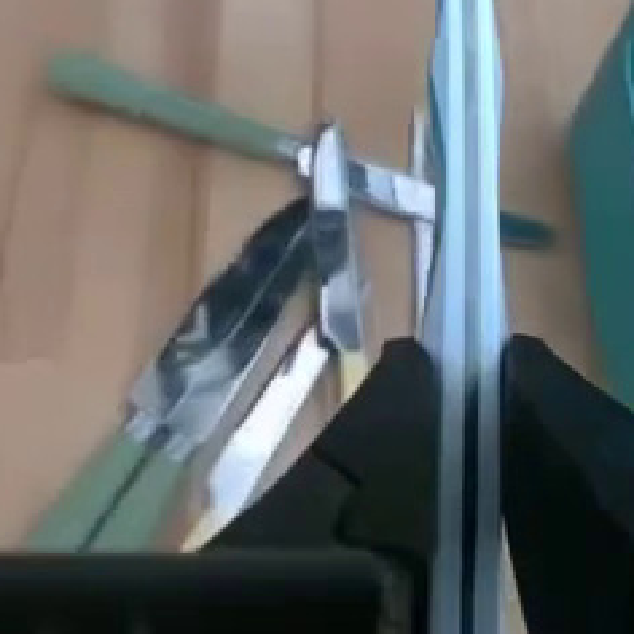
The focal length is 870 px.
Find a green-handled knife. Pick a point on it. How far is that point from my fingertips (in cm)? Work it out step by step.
Where the fingertips would meet: at (461, 372), depth ≈ 10.9 cm
Green-handled knife: at (106, 514), depth ≈ 27.0 cm
Ahead = object depth − fingertip depth = 27.0 − 10.9 = 16.1 cm
Right of the fingertips ≈ -9.5 cm
Down from the fingertips ≈ 7.2 cm
Distance = √(ahead² + right² + down²) = √(16.1² + (-9.5)² + 7.2²) = 20.0 cm
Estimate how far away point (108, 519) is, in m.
0.268
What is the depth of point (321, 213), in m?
0.346
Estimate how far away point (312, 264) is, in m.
0.334
